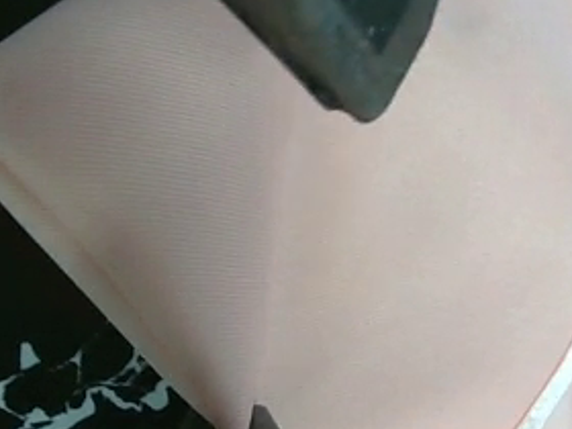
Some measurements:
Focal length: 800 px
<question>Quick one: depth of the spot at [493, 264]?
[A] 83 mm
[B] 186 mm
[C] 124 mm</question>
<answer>B</answer>
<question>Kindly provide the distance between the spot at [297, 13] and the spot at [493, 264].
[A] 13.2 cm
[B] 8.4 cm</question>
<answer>A</answer>
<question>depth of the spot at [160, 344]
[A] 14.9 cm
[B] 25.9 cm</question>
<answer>A</answer>
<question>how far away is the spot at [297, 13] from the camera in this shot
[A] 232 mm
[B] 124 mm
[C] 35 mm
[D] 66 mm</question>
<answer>D</answer>
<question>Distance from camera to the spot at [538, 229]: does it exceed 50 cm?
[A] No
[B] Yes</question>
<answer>A</answer>
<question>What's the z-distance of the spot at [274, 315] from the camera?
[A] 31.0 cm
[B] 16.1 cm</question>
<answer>B</answer>
